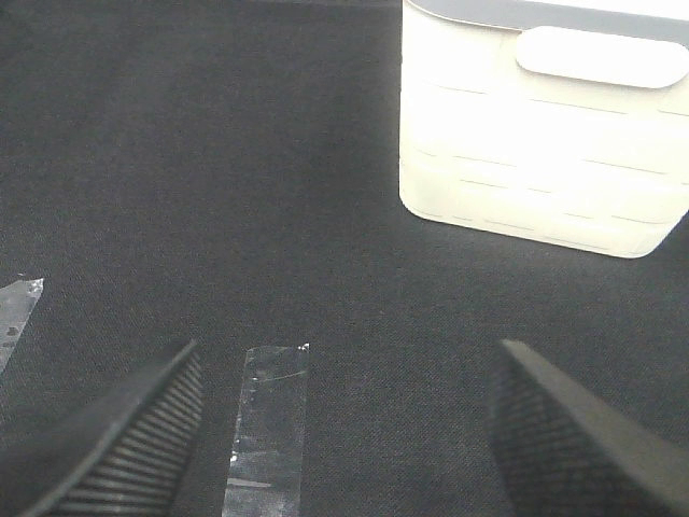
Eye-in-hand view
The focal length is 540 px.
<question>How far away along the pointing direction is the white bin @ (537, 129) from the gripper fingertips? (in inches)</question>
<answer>9.5in</answer>
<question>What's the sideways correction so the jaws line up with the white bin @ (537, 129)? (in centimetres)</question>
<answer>12.8cm to the right</answer>
